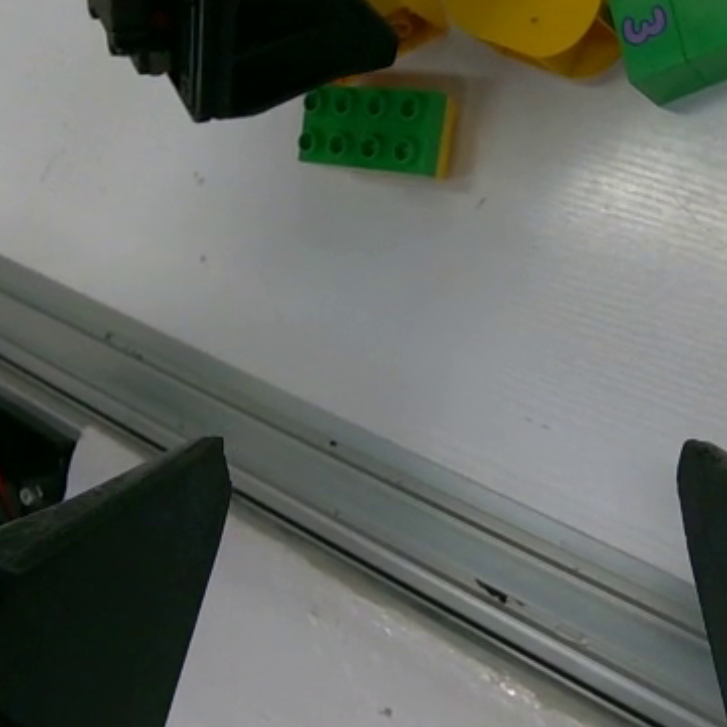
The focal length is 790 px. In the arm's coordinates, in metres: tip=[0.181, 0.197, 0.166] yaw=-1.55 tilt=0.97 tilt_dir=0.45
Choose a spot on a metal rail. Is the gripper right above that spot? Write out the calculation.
Metal rail: at (323, 466)
Going straight down, the gripper lands at: (690, 405)
Gap right in the image: about -0.174 m
Gap up in the image: about -0.036 m
Image right, in the arm's axes = (cos(yaw), sin(yaw)) = (cos(-1.55), sin(-1.55)) = (0.021, -1.000)
Image up, in the arm's axes = (-sin(yaw), cos(yaw)) = (1.000, 0.021)
Move = gap right * image right + gap up * image up = -0.174 * (0.021, -1.000) + (-0.036) * (1.000, 0.021) = (-0.040, 0.173) m
Target = tip + move = (0.181, 0.197) + (-0.040, 0.173) = (0.141, 0.370) m
Distance to move = sqrt((-0.040)^2 + 0.173^2) = 0.178 m
Lined up (within 0.02 m)? 0.178 >= 0.02, so no
